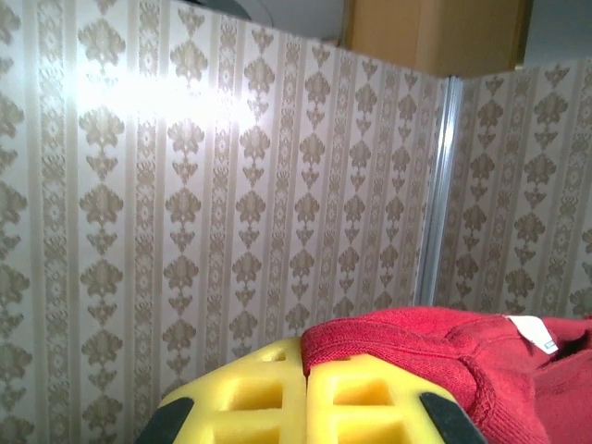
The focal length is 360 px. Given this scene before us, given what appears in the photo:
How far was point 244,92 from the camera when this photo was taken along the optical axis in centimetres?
71.9

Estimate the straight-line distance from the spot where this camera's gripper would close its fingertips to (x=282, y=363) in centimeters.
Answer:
1.9

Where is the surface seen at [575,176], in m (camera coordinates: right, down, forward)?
(0.586, -0.098, 0.755)

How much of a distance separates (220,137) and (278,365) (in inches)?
26.89

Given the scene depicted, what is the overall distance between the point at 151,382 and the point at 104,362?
105 mm

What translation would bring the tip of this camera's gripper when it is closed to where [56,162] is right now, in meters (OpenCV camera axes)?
(-0.398, -0.133, 0.490)

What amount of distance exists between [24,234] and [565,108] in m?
1.07

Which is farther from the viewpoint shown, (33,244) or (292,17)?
(292,17)

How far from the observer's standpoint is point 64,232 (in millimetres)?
607

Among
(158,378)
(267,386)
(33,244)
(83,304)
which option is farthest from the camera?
(158,378)

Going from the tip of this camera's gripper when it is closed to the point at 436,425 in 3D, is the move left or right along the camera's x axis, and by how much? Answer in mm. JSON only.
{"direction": "right", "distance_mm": 19}

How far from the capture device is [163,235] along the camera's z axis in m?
0.69

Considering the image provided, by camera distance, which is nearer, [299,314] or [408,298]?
[299,314]

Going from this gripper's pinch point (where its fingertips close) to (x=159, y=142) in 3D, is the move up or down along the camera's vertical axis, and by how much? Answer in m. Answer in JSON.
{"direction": "up", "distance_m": 0.180}

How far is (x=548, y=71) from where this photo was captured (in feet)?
2.61

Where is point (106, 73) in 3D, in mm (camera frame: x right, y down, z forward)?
(-321, -248, 595)

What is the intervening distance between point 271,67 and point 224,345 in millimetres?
605

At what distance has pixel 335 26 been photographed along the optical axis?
8.043ft

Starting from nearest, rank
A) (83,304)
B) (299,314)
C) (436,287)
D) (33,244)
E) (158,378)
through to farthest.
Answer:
1. (33,244)
2. (83,304)
3. (158,378)
4. (299,314)
5. (436,287)

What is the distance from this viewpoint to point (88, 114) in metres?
0.59

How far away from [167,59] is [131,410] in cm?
68.0

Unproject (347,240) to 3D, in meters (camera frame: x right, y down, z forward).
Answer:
(0.123, 0.044, 0.919)

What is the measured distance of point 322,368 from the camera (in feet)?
0.24

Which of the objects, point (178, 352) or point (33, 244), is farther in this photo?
point (178, 352)

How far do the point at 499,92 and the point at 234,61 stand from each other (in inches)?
25.70

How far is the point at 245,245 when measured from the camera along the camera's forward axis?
30.72 inches

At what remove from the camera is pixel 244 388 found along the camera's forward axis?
0.07 m
